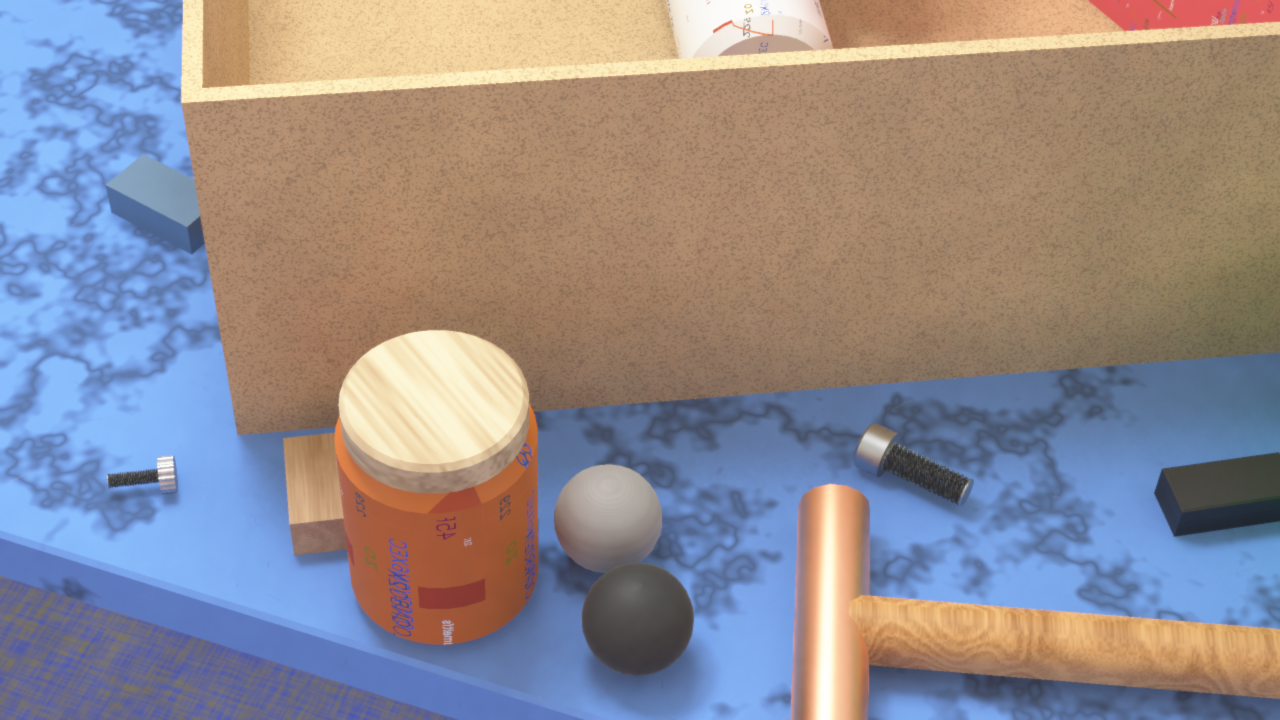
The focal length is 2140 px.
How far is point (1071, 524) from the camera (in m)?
0.817
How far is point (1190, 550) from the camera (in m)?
0.810
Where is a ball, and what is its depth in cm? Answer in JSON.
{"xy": [637, 619], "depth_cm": 73.7}
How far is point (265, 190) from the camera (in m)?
0.743
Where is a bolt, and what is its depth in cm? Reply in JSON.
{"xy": [908, 465], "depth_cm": 81.8}
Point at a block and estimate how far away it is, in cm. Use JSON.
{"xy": [1220, 494], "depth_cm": 80.8}
